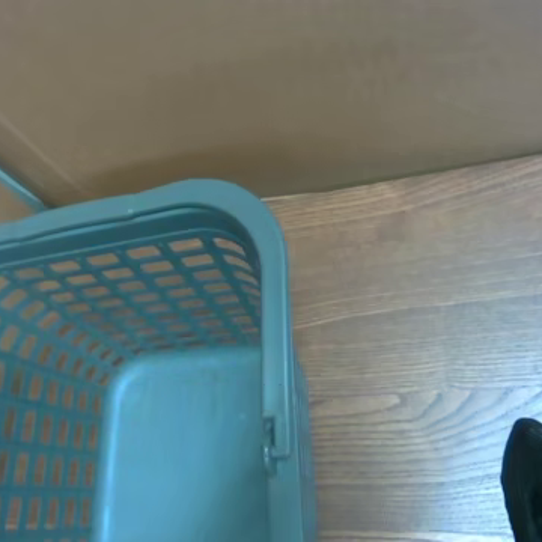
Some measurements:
1. How far do I shift left or right to line up with the teal basket seen at (86, 331), in inches? Leave out the unit. Count left as positive.
6.1
2. if the hand moves 30 in straight ahead, does it still fall short of the teal basket seen at (86, 331)
Return a boolean.
False
